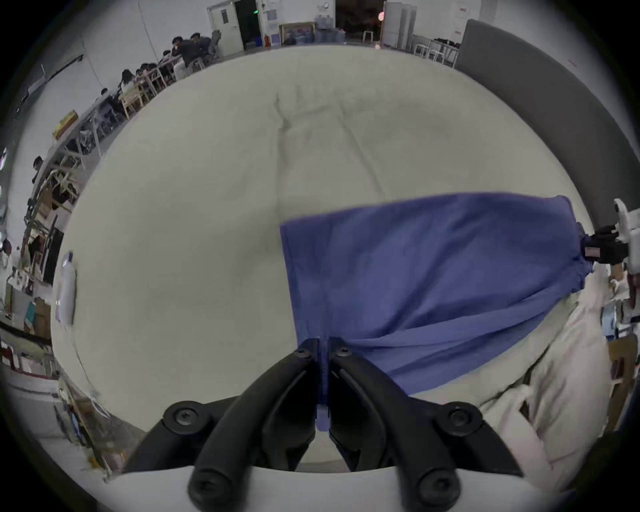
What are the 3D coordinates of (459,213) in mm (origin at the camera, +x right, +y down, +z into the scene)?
(117, -36, 129)

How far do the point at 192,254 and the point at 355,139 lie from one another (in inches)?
9.36

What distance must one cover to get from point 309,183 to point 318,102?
210mm

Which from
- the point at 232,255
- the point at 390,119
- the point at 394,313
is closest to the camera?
the point at 394,313

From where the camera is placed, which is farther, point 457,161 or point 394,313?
point 457,161

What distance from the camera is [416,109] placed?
26.2cm

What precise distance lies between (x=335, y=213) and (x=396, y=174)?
9.3cm

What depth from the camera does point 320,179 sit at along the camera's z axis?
0.187m

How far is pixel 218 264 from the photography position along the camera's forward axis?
0.165 m

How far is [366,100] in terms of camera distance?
0.266 m

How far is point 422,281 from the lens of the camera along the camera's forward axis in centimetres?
12.0

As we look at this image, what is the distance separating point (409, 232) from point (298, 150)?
163mm

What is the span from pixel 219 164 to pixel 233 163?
0.069 ft

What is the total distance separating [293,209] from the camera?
0.580 feet

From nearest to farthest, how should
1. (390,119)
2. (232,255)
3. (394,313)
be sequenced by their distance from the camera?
(394,313) → (232,255) → (390,119)

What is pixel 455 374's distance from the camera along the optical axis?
111mm

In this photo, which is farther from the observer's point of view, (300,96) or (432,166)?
(300,96)

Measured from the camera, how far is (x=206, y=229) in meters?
0.173

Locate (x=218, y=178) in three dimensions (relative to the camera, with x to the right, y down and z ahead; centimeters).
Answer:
(-12.4, -9.5, 19.8)

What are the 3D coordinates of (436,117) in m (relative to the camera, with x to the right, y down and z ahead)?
(0.222, -0.266, 0.255)

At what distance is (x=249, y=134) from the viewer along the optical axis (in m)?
0.229

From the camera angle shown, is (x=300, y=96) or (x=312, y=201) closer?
(x=312, y=201)

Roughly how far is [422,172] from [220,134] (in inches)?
11.92
